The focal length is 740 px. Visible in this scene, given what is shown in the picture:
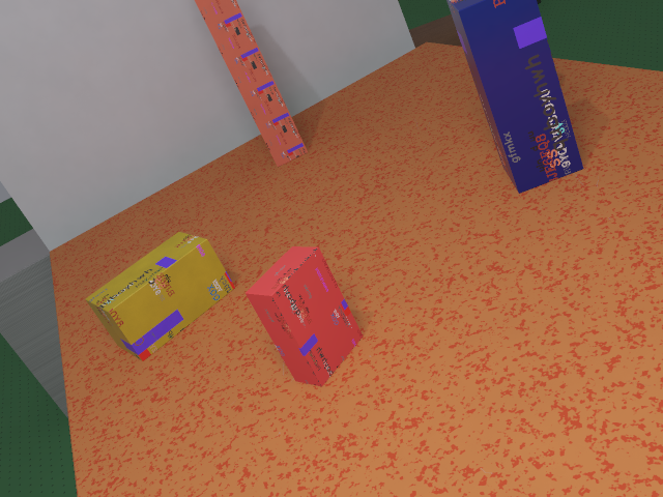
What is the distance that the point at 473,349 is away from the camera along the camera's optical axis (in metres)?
0.582

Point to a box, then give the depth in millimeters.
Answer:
[161,294], 787 millimeters

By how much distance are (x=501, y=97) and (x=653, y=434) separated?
370 millimetres

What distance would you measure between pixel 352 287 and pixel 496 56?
0.261 metres

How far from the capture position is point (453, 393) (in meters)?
0.549

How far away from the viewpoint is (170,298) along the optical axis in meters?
0.795

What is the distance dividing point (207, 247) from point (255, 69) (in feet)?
1.165

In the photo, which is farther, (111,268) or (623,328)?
(111,268)

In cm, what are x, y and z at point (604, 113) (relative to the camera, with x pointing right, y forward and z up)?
(30.9, 83.1, 15.3)

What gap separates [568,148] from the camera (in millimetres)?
735

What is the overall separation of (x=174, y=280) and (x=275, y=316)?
0.236m

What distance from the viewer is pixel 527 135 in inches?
28.63

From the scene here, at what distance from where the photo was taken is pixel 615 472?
0.435m

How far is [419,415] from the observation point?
0.545 m

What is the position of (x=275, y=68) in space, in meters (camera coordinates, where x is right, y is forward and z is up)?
(-0.104, 1.363, 0.331)

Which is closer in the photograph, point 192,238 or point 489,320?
point 489,320

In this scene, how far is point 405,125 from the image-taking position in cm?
105.2

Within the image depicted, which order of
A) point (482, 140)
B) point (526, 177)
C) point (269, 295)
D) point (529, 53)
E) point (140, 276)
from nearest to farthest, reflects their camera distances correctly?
point (269, 295) → point (529, 53) → point (526, 177) → point (140, 276) → point (482, 140)
